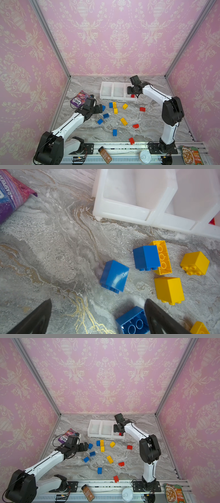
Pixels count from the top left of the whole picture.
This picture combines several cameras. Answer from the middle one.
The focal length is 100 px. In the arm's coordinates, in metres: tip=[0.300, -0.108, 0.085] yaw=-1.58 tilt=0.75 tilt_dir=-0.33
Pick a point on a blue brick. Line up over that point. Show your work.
Blue brick: pixel (114, 276)
Going straight down, the gripper lands at: (85, 291)
Offset right in the image ~ 0.040 m
Offset up in the image ~ 0.024 m
Image right, in the arm's axes = (cos(yaw), sin(yaw)) = (cos(-1.58), sin(-1.58)) = (-0.009, -1.000)
Image up, in the arm's axes = (-sin(yaw), cos(yaw)) = (1.000, -0.009)
Move = offset right * image right + offset up * image up = 0.040 * (-0.009, -1.000) + 0.024 * (1.000, -0.009) = (0.024, -0.040) m
Goal = tip + move = (0.300, -0.108) + (0.024, -0.040) = (0.324, -0.148) m
Length of the move = sqrt(0.024**2 + (-0.040)**2) = 0.047 m
Lined up before the move (within 0.02 m)? 0.047 >= 0.02, so no
